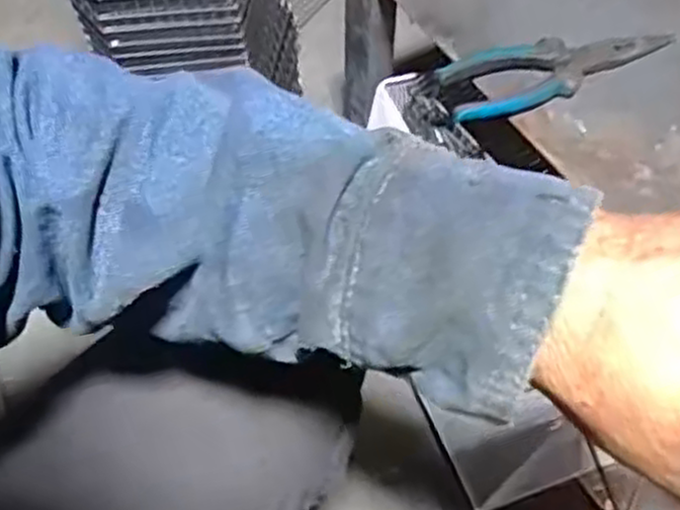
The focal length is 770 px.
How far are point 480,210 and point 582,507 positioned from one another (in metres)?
0.658

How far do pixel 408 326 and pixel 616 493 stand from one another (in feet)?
2.308

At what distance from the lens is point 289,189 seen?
234mm

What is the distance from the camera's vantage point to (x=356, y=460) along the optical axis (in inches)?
31.87

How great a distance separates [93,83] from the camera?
0.255 meters

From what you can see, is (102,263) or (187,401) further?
(187,401)

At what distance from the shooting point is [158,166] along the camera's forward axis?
247 mm

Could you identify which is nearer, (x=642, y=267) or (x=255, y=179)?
(x=642, y=267)

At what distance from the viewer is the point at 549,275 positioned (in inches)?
8.32

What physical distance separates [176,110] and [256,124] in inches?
1.12

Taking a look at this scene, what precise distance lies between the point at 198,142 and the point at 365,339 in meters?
0.083

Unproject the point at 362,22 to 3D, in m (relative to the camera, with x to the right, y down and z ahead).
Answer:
(0.020, -0.218, 0.721)

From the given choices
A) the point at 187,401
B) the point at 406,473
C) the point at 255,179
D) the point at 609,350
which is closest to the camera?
the point at 609,350

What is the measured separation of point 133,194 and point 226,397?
0.166 meters

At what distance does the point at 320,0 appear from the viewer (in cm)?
120.7

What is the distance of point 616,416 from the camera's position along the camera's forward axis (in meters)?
0.208

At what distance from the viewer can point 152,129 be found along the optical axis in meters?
0.246

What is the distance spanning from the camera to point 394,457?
0.808 metres

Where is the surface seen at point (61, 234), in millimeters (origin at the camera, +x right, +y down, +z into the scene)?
(-93, -7, 252)

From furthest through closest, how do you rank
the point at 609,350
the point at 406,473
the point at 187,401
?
the point at 406,473, the point at 187,401, the point at 609,350

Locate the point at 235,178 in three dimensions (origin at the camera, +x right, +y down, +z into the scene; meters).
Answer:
(-0.033, -0.024, 0.236)

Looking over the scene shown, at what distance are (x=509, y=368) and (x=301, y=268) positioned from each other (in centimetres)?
6.7

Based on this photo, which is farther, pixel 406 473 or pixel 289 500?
pixel 406 473
